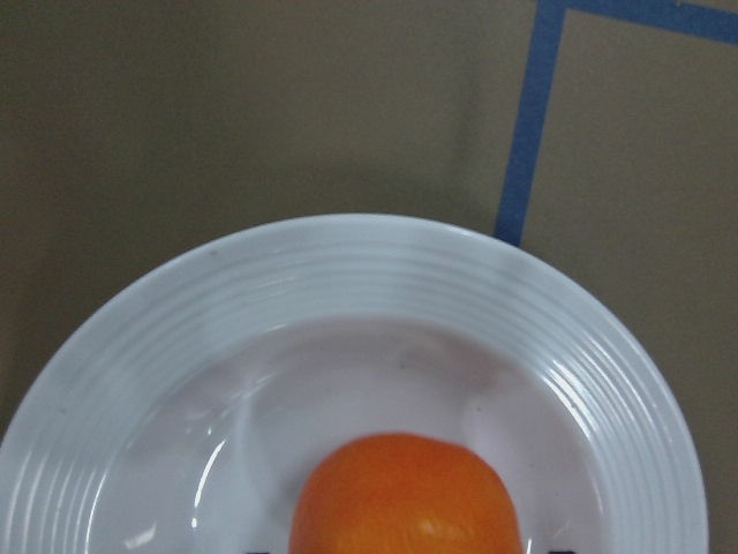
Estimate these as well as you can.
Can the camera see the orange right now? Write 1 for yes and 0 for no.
1
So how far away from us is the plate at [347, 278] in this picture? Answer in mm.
152 mm, roughly.
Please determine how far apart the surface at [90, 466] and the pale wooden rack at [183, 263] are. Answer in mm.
I don't see the pale wooden rack anywhere in the frame.
